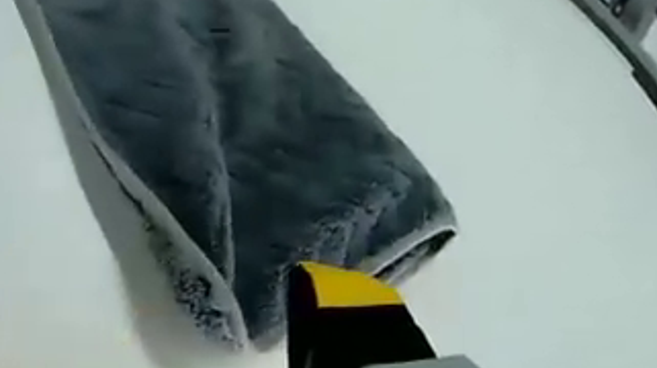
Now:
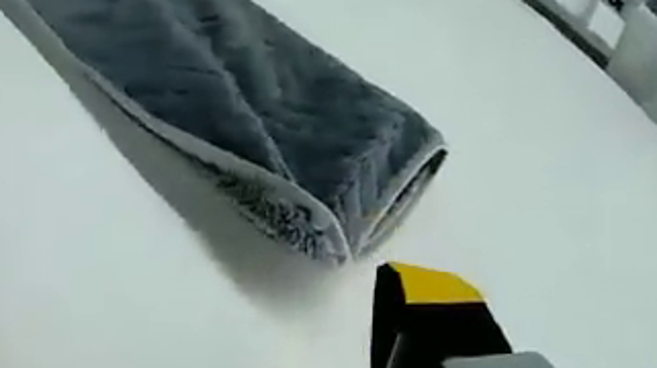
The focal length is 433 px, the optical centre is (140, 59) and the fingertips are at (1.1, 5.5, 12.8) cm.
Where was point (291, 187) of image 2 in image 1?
[197, 253]
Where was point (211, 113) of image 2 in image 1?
[171, 141]
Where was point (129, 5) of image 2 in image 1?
[136, 3]
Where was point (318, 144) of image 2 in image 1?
[296, 196]
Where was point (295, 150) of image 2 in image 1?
[259, 200]
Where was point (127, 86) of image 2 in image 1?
[98, 97]
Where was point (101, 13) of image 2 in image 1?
[99, 10]
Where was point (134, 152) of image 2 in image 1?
[85, 171]
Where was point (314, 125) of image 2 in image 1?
[299, 171]
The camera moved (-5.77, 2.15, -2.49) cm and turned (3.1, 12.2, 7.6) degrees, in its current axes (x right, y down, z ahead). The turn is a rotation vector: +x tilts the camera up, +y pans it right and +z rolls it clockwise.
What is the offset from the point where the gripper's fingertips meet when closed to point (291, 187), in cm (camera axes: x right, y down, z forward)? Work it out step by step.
In image 1: (197, 253)
Lens distortion: significant, but it mostly cancels in the depth
Corrected for the turn = (197, 253) rotated by (-3.1, -12.2, -7.6) degrees = (132, 276)
Parallax in x = 132 - 291 = -159 px
Pixels from centre = 132 - 140 = -8 px
Depth = (focal length * move right - pixels from centre * move ahead) / parallax = (433 * (-5.77) - (-8) * (-2.49)) / (-159) = (-2498.41 - 19.92) / (-159) = -2518.33 / (-159) = 15.8 cm
Right of the camera ~ 6.0 cm
Down from the camera ~ 5.0 cm
Offset = (right, down, depth) - fingertips = (6.0, 5.0, 15.8) - (1.1, 5.5, 12.8) = (4.9, -0.5, 3.0) cm
Would the fingertips close on that exact spot? no
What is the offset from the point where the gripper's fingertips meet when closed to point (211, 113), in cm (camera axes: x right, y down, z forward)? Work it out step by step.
In image 1: (171, 141)
Lens distortion: small
Corrected for the turn = (171, 141) rotated by (-3.1, -12.2, -7.6) degrees = (91, 167)
Parallax in x = 91 - 211 = -120 px
Pixels from centre = 91 - 140 = -49 px
Depth = (focal length * move right - pixels from centre * move ahead) / parallax = (433 * (-5.77) - (-49) * (-2.49)) / (-120) = (-2498.41 - 122.01) / (-120) = -2620.42 / (-120) = 21.8 cm
Right of the camera = (x - centre x) * depth / focal length = (211 - 140) * 21.8 / 433 = 3.6 cm
Down from the camera = (y - centre y) * depth / focal length = (113 - 59) * 21.8 / 433 = 2.7 cm
Offset = (right, down, depth) - fingertips = (3.6, 2.7, 21.8) - (1.1, 5.5, 12.8) = (2.5, -2.8, 9.0) cm
Would the fingertips close on that exact spot? no
